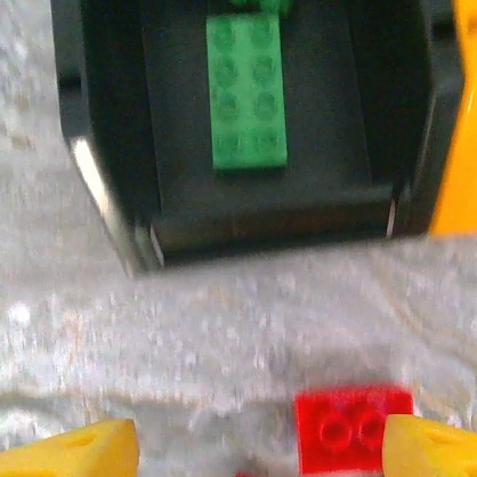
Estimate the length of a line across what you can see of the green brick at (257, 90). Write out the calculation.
True size ~ 3.1 cm
Edge pixels: (209, 94), (283, 89)
Apparent size = sqrt((283 - 209)**2 + (94 - 89)**2) = 74 px
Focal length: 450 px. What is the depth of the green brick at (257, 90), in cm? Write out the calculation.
Distance = focal length * true size / apparent size = 450 * 3.1 / 74 = 18.9 cm
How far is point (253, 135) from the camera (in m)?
0.19
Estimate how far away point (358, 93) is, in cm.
20.6
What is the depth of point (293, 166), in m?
0.21
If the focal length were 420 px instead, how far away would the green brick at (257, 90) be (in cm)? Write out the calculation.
Distance = focal length * true size / apparent size = 420 * 3.1 / 74 = 17.6 cm
